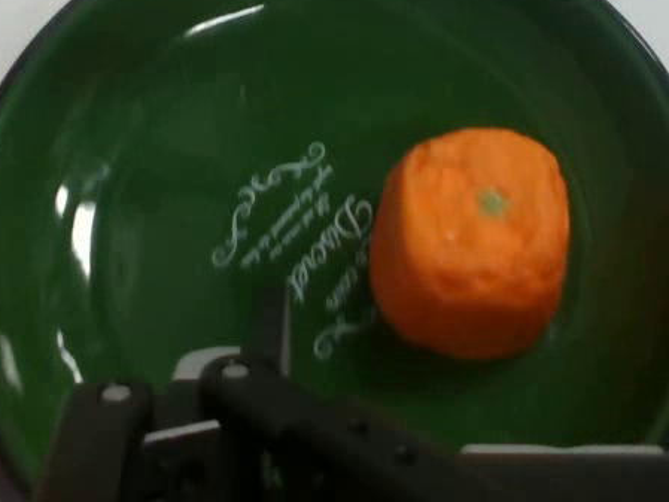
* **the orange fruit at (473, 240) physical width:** 5 centimetres
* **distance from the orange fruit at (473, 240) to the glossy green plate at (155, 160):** 12 centimetres
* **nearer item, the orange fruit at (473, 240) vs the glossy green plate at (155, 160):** the orange fruit
